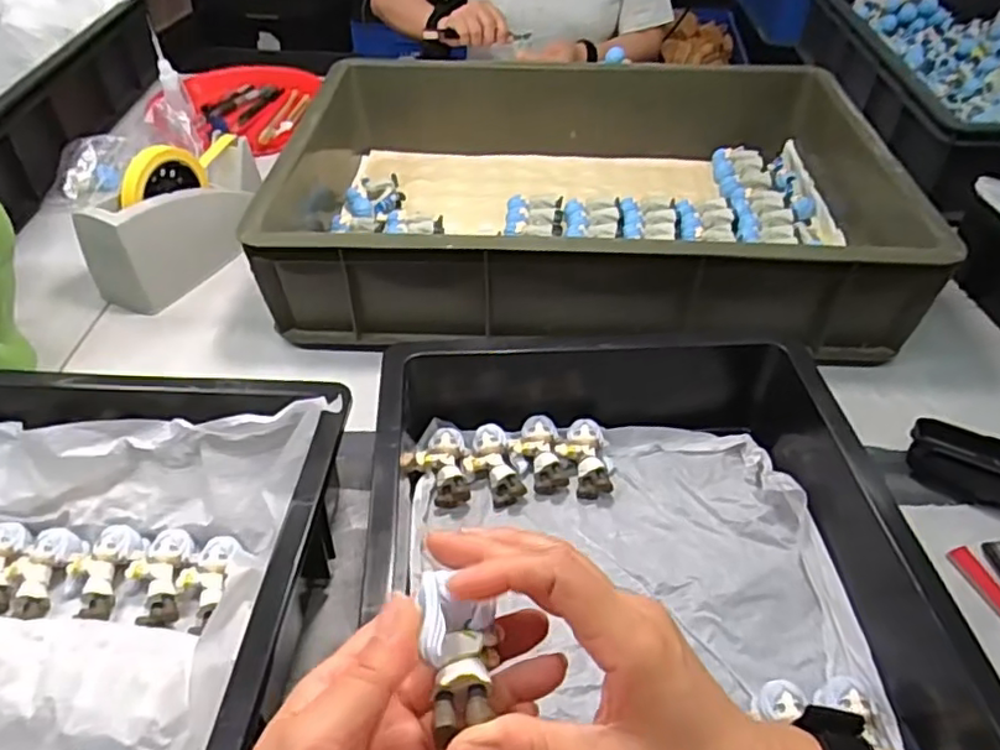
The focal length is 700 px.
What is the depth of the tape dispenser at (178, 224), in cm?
71.6
